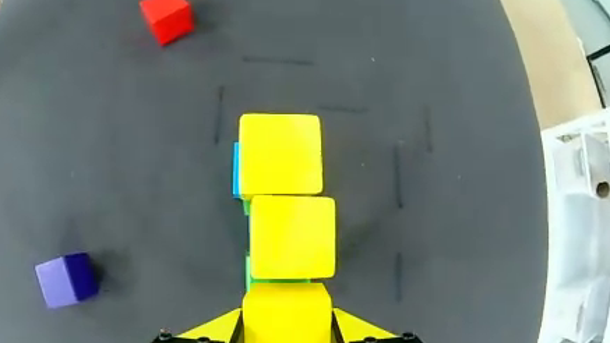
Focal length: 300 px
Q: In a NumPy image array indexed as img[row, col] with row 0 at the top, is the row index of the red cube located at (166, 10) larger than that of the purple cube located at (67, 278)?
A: no
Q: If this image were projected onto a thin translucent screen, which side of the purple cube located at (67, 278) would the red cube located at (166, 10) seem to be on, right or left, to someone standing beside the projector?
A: right
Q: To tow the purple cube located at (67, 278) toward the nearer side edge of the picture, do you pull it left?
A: yes
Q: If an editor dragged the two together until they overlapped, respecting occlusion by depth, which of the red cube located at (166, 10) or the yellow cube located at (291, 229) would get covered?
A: the red cube
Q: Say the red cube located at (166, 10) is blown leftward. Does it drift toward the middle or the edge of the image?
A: the edge
